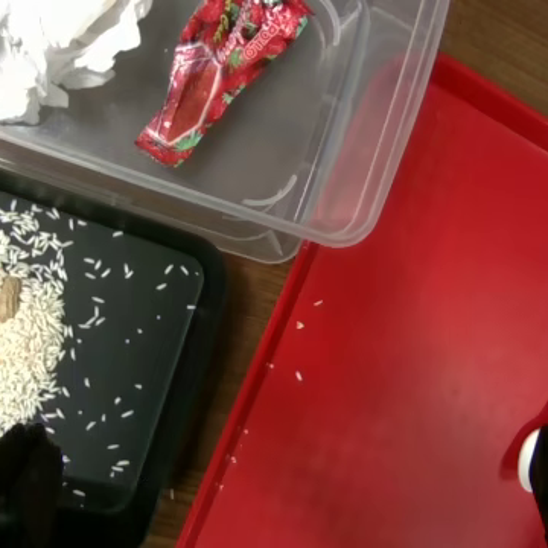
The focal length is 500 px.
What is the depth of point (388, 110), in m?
0.24
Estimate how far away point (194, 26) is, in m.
0.28
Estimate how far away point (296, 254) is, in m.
0.32
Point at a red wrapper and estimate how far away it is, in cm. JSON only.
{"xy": [239, 31], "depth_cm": 29.0}
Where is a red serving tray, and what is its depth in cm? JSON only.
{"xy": [425, 349], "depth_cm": 34.8}
